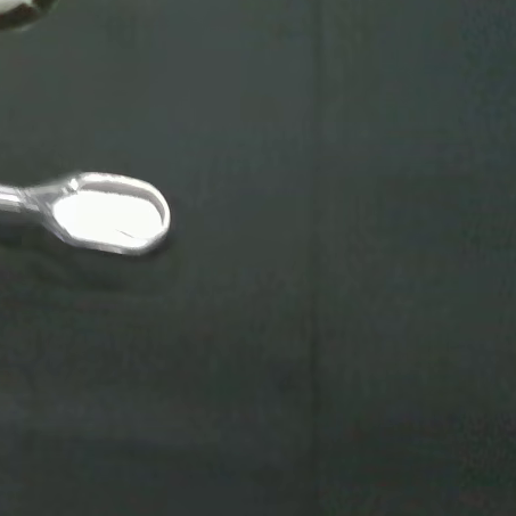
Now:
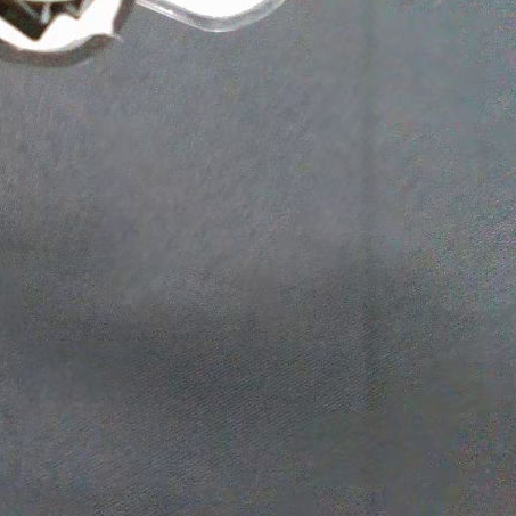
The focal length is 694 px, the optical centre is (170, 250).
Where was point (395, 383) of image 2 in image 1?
[341, 375]
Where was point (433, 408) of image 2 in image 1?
[365, 389]
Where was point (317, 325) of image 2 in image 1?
[291, 342]
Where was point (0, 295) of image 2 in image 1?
[101, 334]
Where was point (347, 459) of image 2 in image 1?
[310, 421]
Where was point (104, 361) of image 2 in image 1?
[162, 369]
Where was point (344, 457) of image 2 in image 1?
[308, 419]
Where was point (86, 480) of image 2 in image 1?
[155, 436]
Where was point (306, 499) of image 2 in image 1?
[284, 444]
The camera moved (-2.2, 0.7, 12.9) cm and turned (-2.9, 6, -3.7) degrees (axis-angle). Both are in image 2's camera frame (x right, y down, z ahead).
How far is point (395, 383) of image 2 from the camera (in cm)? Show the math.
In image 1: (341, 375)
Lens distortion: small
Corrected for the turn = (341, 375) rotated by (2.9, -6, 3.7) degrees = (258, 345)
Disparity in x = 258 - 395 = -137 px
Pixels from centre = 258 - 170 = 88 px
Depth = (focal length * move right - pixels from centre * move ahead) / disparity = (694 * (-2.2) - 88 * 12.9) / (-137) = (-1526.8 - 1135.2) / (-137) = -2662 / (-137) = 19.4 cm
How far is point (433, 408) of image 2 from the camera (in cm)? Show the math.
In image 1: (365, 389)
Lens distortion: small
Corrected for the turn = (365, 389) rotated by (2.9, -6, 3.7) degrees = (279, 360)
Disparity in x = 279 - 433 = -154 px
Pixels from centre = 279 - 170 = 109 px
Depth = (focal length * move right - pixels from centre * move ahead) / disparity = (694 * (-2.2) - 109 * 12.9) / (-154) = (-1526.8 - 1406.1) / (-154) = -2932.9 / (-154) = 19.0 cm
